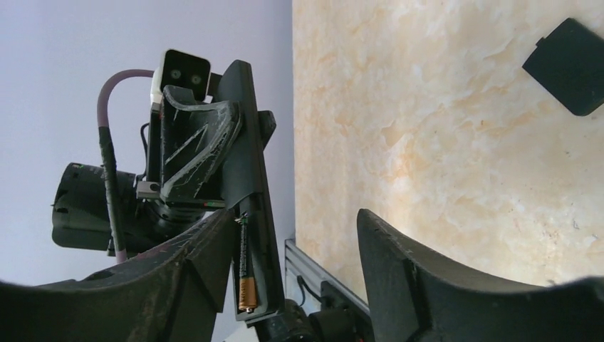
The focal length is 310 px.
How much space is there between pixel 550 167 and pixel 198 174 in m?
0.243

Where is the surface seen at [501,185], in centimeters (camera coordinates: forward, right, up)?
(25.2, 16.5, -1.0)

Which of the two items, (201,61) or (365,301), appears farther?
(365,301)

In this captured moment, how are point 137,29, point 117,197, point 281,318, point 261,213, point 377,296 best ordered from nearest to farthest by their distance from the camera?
point 377,296
point 261,213
point 117,197
point 281,318
point 137,29

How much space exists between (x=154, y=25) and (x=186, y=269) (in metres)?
0.660

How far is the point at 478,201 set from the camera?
0.272 meters

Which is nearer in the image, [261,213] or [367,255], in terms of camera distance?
[367,255]

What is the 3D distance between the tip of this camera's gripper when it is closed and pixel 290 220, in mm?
613

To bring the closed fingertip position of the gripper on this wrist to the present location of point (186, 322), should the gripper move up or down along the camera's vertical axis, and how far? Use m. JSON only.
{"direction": "down", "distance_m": 0.022}

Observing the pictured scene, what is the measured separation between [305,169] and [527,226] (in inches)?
16.90

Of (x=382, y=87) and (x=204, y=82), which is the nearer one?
(x=204, y=82)

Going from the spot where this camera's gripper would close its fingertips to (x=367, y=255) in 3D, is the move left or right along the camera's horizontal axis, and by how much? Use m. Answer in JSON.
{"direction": "right", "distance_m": 0.031}

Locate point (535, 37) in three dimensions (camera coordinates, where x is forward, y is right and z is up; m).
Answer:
(0.223, 0.171, 0.099)

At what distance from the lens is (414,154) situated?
0.344 metres

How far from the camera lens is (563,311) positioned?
0.121ft

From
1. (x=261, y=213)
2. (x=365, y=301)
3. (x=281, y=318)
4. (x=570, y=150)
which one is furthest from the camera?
(x=365, y=301)

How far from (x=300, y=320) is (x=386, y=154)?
254 mm

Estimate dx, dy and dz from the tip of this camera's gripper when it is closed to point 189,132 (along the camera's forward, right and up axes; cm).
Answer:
(6.7, -7.5, 4.9)

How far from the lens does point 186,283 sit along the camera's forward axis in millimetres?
87

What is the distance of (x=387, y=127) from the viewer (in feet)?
1.255

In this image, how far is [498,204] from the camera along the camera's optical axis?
0.256 m

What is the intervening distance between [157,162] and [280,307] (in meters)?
0.146

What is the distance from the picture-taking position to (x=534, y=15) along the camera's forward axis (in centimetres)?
22.3

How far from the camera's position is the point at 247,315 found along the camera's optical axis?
5.35 inches

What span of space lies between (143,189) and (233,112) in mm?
93

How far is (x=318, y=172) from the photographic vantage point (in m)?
0.568

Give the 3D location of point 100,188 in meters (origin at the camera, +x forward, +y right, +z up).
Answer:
(0.260, -0.171, -0.013)
